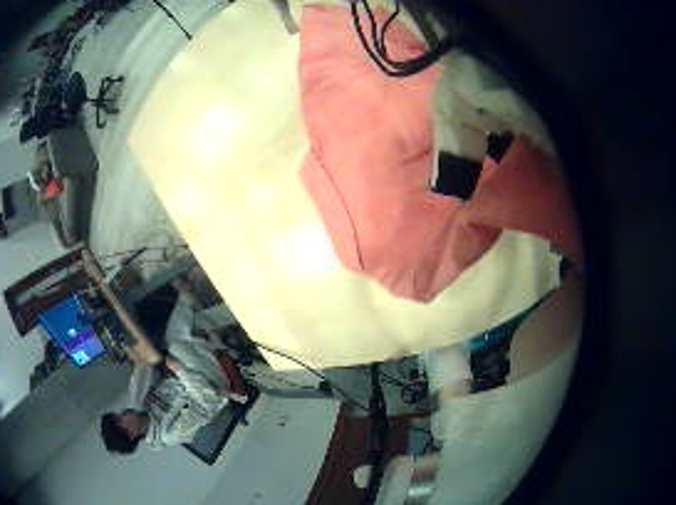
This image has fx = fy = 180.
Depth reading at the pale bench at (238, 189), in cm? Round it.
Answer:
29 centimetres
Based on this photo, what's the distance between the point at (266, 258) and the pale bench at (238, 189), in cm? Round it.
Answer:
14 centimetres
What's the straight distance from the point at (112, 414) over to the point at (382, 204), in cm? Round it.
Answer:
142 centimetres
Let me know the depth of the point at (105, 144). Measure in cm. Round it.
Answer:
81 centimetres
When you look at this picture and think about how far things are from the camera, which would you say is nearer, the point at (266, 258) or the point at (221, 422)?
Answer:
The point at (266, 258)
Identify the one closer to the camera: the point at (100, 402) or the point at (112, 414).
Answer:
The point at (112, 414)
